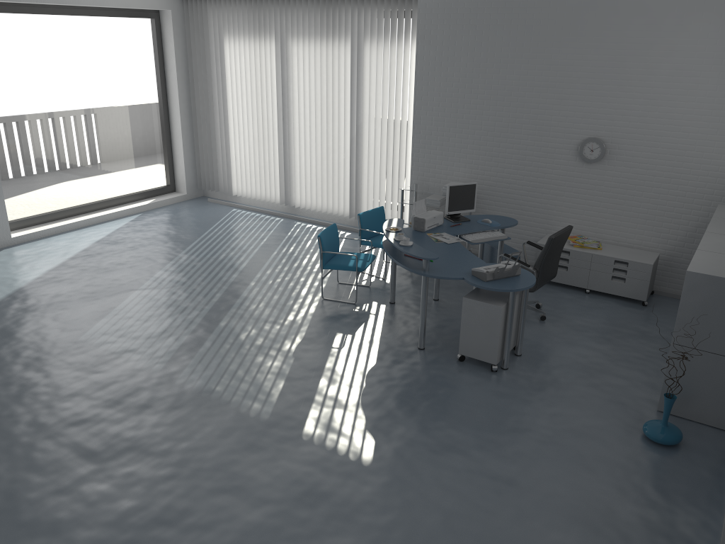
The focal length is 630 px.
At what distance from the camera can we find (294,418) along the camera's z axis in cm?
464

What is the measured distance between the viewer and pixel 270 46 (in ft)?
29.5

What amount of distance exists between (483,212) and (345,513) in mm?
4978

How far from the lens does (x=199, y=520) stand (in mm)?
3655

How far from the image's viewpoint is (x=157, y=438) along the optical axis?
14.4 ft

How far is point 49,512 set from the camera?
3691 millimetres

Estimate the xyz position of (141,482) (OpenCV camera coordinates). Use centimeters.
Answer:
(-139, 132, 395)

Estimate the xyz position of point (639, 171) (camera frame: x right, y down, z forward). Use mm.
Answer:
(2985, -1079, 6761)

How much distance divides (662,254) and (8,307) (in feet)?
22.7

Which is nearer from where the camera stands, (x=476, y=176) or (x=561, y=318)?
(x=561, y=318)

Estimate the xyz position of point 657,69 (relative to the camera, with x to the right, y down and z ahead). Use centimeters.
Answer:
(300, -206, 639)

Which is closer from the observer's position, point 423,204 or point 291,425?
point 291,425

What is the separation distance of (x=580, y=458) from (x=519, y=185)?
4.04 meters

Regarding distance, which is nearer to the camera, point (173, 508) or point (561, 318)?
point (173, 508)

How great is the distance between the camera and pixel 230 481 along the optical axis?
3.98 metres

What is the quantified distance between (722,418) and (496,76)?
4.45 metres

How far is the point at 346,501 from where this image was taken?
382 centimetres

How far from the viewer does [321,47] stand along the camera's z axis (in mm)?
8545

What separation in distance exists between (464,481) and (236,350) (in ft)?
8.13

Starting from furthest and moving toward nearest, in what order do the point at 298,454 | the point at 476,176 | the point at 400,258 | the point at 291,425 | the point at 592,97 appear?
the point at 476,176, the point at 592,97, the point at 400,258, the point at 291,425, the point at 298,454

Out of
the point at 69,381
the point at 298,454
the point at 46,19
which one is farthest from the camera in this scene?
the point at 46,19

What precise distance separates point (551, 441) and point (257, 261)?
177 inches

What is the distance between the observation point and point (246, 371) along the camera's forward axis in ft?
17.3
